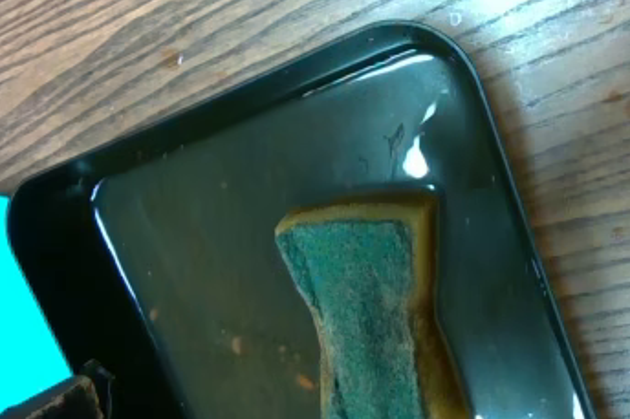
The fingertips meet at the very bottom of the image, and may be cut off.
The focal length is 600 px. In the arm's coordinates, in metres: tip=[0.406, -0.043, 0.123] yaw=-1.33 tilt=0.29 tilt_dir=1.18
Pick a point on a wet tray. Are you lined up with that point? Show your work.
Wet tray: pixel (141, 224)
Spot straight below the gripper: (469, 204)
Error right in the image ≈ -0.136 m
Error up in the image ≈ -0.019 m
Image right, in the arm's axes = (cos(yaw), sin(yaw)) = (cos(-1.33), sin(-1.33)) = (0.238, -0.971)
Image up, in the arm's axes = (-sin(yaw), cos(yaw)) = (0.971, 0.238)
Move = error right × image right + error up × image up = -0.136 × (0.238, -0.971) + (-0.019) × (0.971, 0.238) = (-0.051, 0.128) m
New position = tip + move = (0.406, -0.043) + (-0.051, 0.128) = (0.355, 0.085) m
Distance to move = √((-0.051)² + 0.128²) = 0.138 m
Lined up (within 0.02 m)? 0.138 ≥ 0.02, so no
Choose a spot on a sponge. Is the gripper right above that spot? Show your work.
Sponge: pixel (358, 244)
Spot straight below the gripper: (469, 204)
Error right in the image ≈ -0.033 m
Error up in the image ≈ -0.009 m
Image right, in the arm's axes = (cos(yaw), sin(yaw)) = (cos(-1.33), sin(-1.33)) = (0.238, -0.971)
Image up, in the arm's axes = (-sin(yaw), cos(yaw)) = (0.971, 0.238)
Move = error right × image right + error up × image up = -0.033 × (0.238, -0.971) + (-0.009) × (0.971, 0.238) = (-0.017, 0.030) m
New position = tip + move = (0.406, -0.043) + (-0.017, 0.030) = (0.389, -0.013) m
Distance to move = √((-0.017)² + 0.030²) = 0.034 m
Lined up (within 0.02 m)? 0.034 ≥ 0.02, so no
